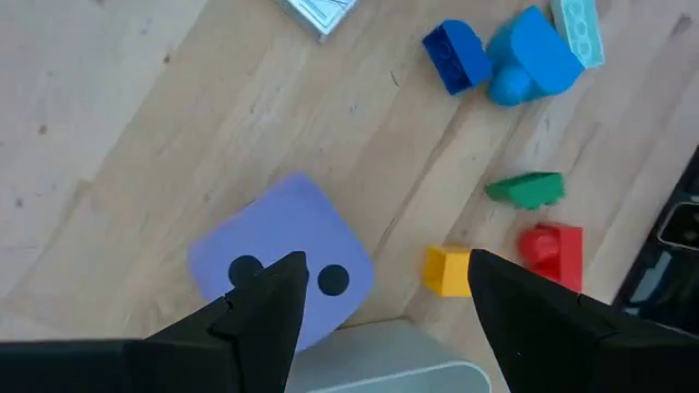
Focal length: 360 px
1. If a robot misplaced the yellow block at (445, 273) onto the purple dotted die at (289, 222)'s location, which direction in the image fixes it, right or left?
Right
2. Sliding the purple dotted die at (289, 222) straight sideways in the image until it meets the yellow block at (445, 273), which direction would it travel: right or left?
Right
